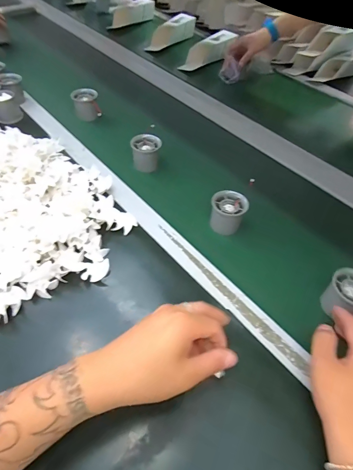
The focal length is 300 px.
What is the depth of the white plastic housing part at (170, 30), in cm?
102.5
